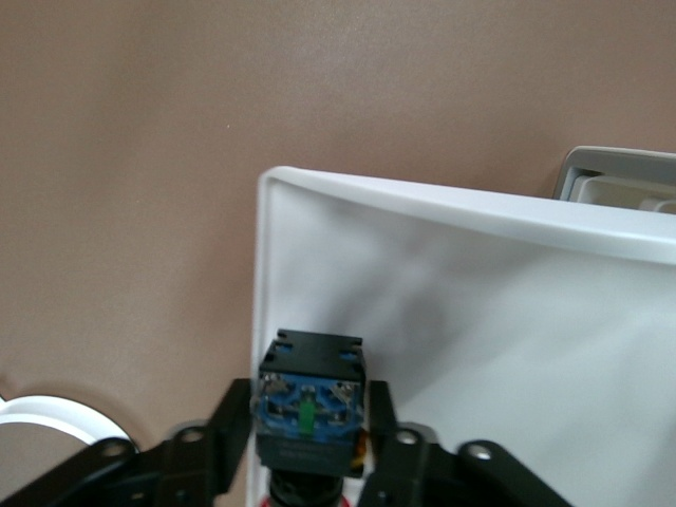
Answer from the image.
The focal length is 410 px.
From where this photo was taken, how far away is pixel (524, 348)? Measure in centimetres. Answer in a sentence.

The distance between the lens and pixel (524, 348) is 18.7 cm.

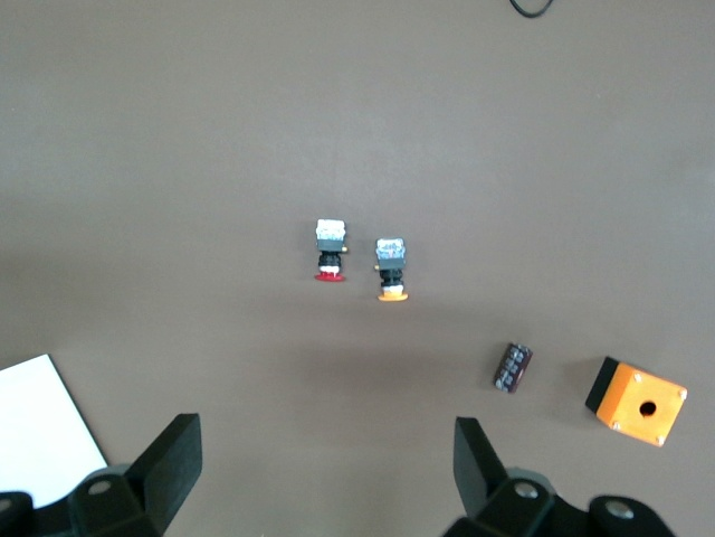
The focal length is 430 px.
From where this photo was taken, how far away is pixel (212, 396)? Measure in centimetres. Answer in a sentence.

The distance between the lens and pixel (212, 396) is 60.9 cm.

